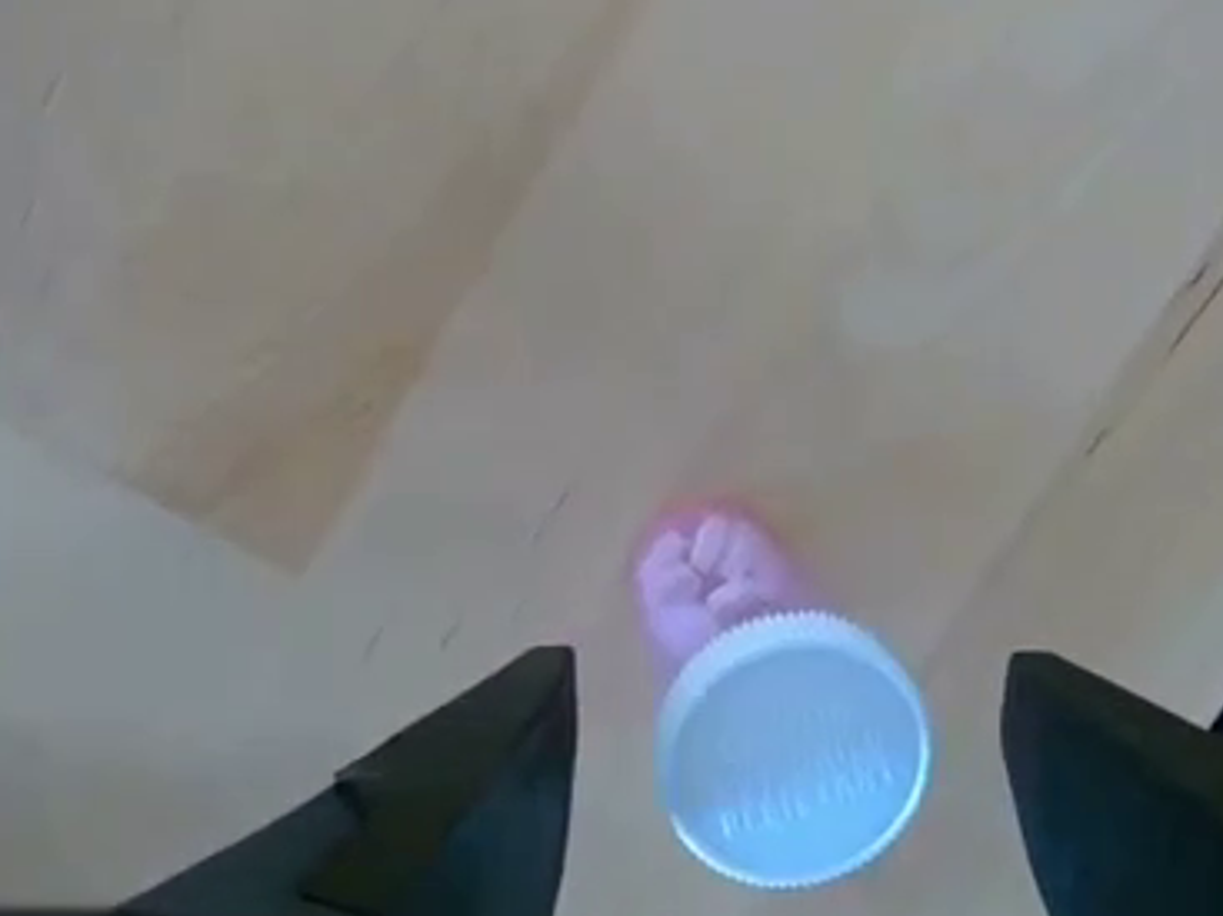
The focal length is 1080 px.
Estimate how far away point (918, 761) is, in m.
0.111
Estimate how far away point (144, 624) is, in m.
0.156
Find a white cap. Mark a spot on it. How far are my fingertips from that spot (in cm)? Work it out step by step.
Where the fingertips would meet: pixel (813, 704), depth ≈ 11.0 cm
White cap: pixel (791, 737), depth ≈ 11.1 cm
Forward = object depth − fingertip depth = 11.1 − 11.0 = 0.1 cm
Right of the fingertips ≈ -0.2 cm
Down from the fingertips ≈ 0.4 cm
Total distance = √(forward² + right² + down²) = √(0.1² + (-0.2)² + 0.4²) = 0.5 cm
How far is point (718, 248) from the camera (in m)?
0.156
